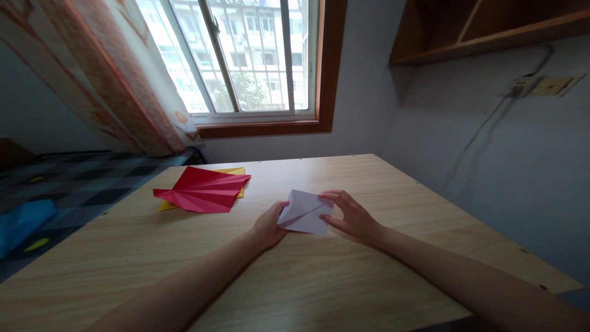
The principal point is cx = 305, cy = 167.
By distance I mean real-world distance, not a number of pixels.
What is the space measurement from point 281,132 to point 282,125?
75 millimetres

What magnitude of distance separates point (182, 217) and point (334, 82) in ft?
3.72

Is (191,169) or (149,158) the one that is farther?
(149,158)

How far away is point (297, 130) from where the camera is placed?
1.14 m

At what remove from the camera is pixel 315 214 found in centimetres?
31.7

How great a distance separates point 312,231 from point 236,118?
1053 mm

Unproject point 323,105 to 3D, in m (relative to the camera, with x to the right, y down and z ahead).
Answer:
(0.121, -0.557, 1.004)

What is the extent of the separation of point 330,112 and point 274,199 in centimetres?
92.5

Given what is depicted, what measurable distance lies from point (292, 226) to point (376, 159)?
51.8 centimetres

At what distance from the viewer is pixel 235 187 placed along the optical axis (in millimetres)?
457

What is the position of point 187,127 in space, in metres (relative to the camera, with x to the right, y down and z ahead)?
(-0.723, -0.318, 0.903)

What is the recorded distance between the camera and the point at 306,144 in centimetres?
123.6

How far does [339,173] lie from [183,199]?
1.597ft

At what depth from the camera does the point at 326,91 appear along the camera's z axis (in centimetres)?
95.0

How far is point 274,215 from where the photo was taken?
28.9cm

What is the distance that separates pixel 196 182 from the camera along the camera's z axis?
46.8cm

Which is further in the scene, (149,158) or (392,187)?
(149,158)

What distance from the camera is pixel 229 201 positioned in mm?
399

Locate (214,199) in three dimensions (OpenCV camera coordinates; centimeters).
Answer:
(-24.7, 12.0, 40.0)

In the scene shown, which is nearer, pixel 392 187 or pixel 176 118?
pixel 392 187

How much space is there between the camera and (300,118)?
1.09 metres
